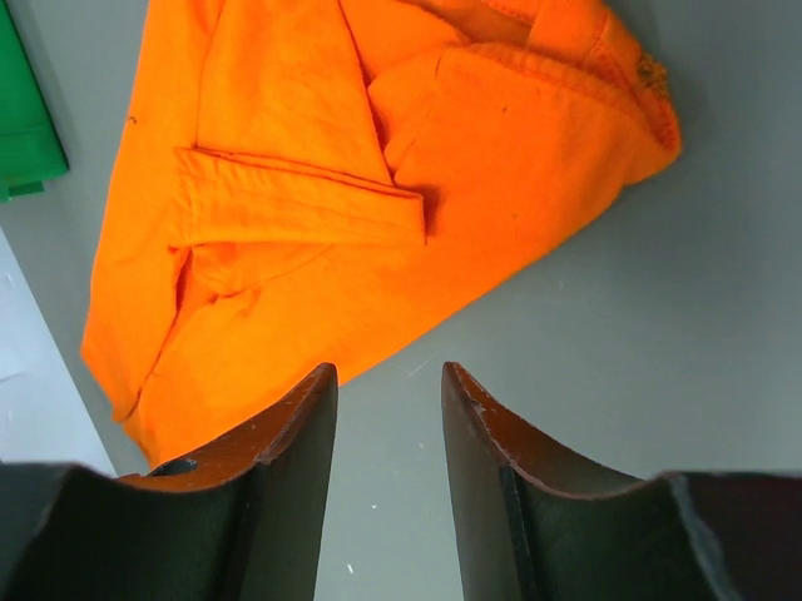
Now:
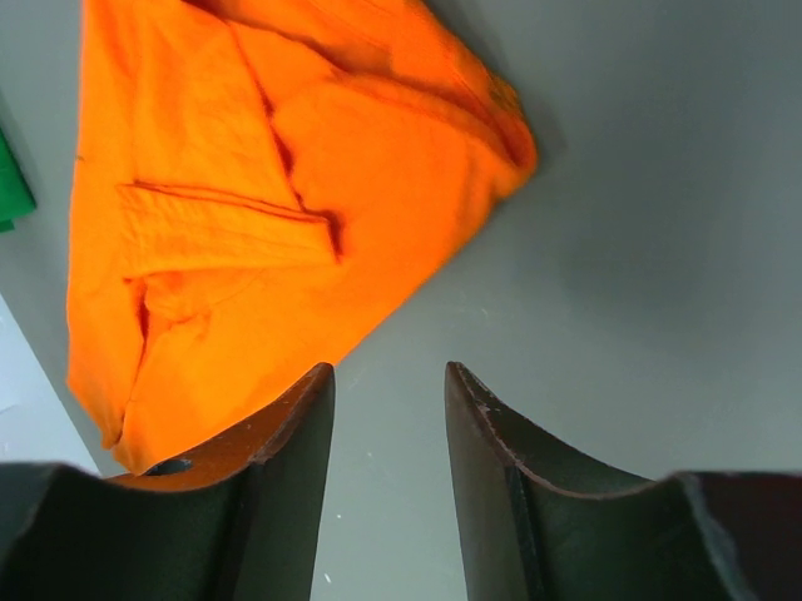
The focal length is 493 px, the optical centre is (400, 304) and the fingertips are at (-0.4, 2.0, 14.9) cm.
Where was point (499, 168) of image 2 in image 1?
[643, 148]
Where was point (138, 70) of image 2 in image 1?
[217, 26]
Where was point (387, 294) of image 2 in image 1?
[477, 279]
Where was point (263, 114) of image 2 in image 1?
[361, 80]
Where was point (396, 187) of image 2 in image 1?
[512, 164]
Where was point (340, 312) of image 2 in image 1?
[415, 295]
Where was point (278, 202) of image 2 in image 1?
[366, 174]
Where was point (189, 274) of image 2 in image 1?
[244, 247]
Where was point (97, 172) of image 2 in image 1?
[148, 134]
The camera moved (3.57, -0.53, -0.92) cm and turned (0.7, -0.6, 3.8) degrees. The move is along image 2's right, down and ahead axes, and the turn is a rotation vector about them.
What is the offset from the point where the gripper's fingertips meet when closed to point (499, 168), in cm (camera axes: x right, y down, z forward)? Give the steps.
Match in image 1: (643, 148)
Lens distortion: small
With the camera's turn undone = (643, 148) rotated by (-0.7, 0.6, -3.8) degrees = (638, 138)
Disparity in x = 638 - 499 = 139 px
Pixels from centre = 638 - 400 = 238 px
Depth = (focal length · move right - pixels from centre · move ahead) / disparity = (493 · 3.57 - 238 · (-0.92)) / 139 = (1760.01 - (-218.96)) / 139 = 1978.97 / 139 = 14.2 cm
Right of the camera = (x - centre x) · depth / focal length = (499 - 400) · 14.2 / 493 = 2.9 cm
Down from the camera = (y - centre y) · depth / focal length = (168 - 304) · 14.2 / 493 = -3.9 cm
Offset = (right, down, depth) - fingertips = (2.9, -3.9, 14.2) - (-0.4, 2.0, 14.9) = (3.3, -5.9, -0.7) cm
Between the fingers? no
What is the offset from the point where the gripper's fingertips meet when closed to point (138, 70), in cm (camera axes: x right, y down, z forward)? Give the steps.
Match in image 1: (217, 26)
Lens distortion: small
With the camera's turn undone = (217, 26) rotated by (-0.7, 0.6, -3.8) degrees = (206, 47)
Disparity in x = 206 - 138 = 68 px
Pixels from centre = 206 - 400 = -194 px
Depth = (focal length · move right - pixels from centre · move ahead) / disparity = (493 · 3.57 - (-194) · (-0.92)) / 68 = (1760.01 - 178.48) / 68 = 1581.53 / 68 = 23.3 cm
Right of the camera ≈ -12.6 cm
Down from the camera ≈ -11.2 cm
Offset = (right, down, depth) - fingertips = (-12.6, -11.2, 23.3) - (-0.4, 2.0, 14.9) = (-12.2, -13.2, 8.4) cm
Between the fingers? no
